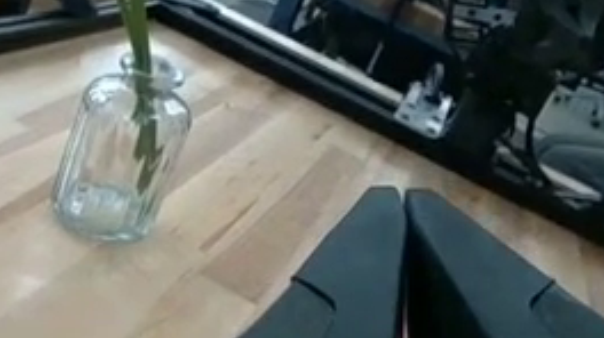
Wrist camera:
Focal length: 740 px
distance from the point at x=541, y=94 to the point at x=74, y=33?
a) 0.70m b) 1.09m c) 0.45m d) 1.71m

c) 0.45m

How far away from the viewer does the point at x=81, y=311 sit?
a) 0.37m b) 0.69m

a) 0.37m

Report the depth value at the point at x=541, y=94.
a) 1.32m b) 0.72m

b) 0.72m

